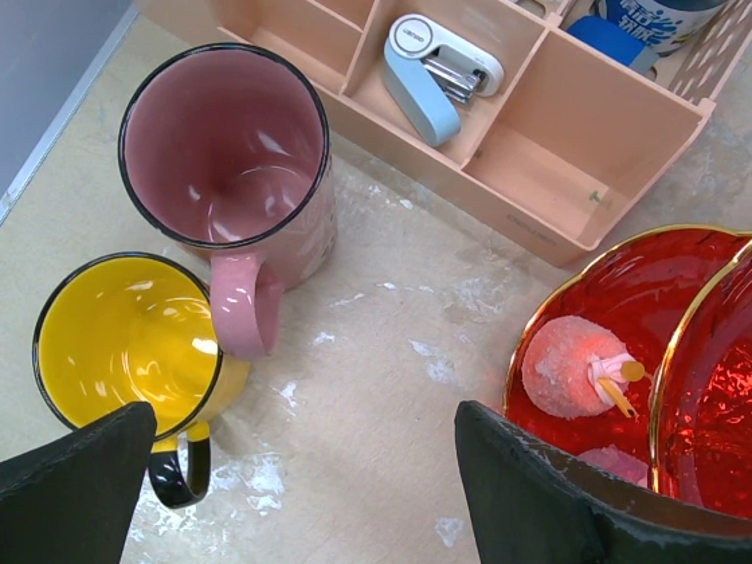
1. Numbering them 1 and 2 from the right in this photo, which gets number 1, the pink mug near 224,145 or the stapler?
the stapler
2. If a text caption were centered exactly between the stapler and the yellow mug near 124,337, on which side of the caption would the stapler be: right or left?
right
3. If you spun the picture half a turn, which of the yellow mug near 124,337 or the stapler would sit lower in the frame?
the stapler
